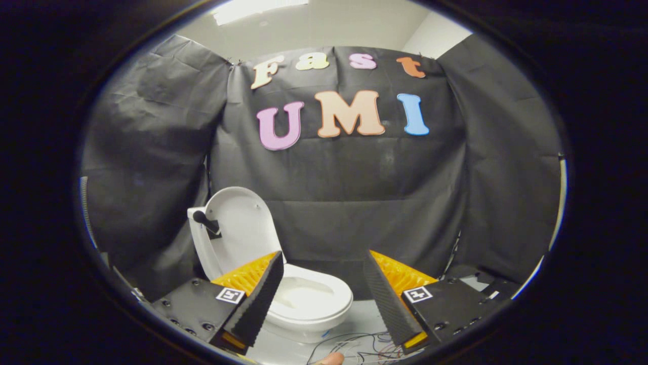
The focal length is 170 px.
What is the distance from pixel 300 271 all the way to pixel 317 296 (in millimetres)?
150

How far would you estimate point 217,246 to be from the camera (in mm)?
441

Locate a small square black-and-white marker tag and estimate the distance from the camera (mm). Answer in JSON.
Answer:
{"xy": [230, 295], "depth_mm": 58}

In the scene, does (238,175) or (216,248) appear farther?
(238,175)

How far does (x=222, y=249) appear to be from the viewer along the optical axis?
0.455 metres

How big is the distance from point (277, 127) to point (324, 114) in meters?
0.272

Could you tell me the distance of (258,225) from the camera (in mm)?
662

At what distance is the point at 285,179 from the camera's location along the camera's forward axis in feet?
2.829

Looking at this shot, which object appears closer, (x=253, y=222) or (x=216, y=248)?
(x=216, y=248)

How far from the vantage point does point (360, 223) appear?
0.836m

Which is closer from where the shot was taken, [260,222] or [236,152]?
[260,222]

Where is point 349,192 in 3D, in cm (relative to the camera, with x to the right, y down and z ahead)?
(11.3, 1.8, 83.4)

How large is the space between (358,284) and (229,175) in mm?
1077

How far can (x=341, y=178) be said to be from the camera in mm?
828

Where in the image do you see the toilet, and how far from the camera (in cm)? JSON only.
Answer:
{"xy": [304, 299], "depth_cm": 49.0}

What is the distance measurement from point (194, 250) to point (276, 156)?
2.379ft

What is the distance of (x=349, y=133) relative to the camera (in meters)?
0.783

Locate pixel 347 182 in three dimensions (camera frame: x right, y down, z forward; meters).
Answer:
(0.102, -0.037, 0.828)

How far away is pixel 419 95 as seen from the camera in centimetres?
70.5
